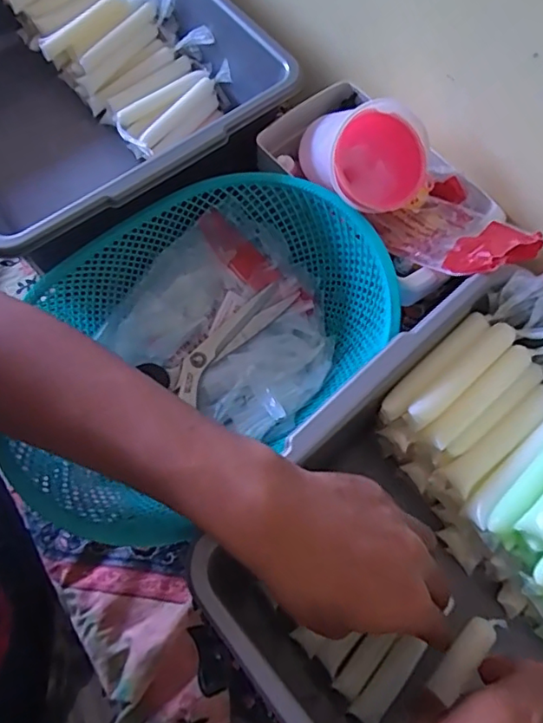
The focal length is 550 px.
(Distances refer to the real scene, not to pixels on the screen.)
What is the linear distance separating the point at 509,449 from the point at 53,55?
548 mm

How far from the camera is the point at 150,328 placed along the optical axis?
1.543ft

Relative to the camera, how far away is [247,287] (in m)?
0.490

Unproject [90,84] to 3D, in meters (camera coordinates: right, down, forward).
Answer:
(-0.191, -0.294, 0.525)

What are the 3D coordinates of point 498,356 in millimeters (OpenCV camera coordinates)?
(157, -7, 403)

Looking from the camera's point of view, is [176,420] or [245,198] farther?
[245,198]

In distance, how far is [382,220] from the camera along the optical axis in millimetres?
458

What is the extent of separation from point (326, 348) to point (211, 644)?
23.5 cm

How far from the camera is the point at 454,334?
0.409 metres

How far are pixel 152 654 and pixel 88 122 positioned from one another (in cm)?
49.8

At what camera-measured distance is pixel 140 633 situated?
0.430 metres

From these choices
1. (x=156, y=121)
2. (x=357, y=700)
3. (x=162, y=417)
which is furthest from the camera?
(x=156, y=121)

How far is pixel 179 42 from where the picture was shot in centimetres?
51.9

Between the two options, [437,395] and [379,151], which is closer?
[437,395]

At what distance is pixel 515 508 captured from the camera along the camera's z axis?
1.229 ft

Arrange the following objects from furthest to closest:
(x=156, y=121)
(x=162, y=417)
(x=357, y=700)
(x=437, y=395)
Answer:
(x=156, y=121) → (x=357, y=700) → (x=437, y=395) → (x=162, y=417)

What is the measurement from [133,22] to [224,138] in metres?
0.227

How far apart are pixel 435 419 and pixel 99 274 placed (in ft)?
0.911

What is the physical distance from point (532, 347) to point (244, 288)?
0.230 m

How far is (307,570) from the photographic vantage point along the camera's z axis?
30.0 cm

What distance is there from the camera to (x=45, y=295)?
1.357 feet

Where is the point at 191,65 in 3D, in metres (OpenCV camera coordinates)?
(-0.086, -0.319, 0.539)

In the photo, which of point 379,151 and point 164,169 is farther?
point 379,151
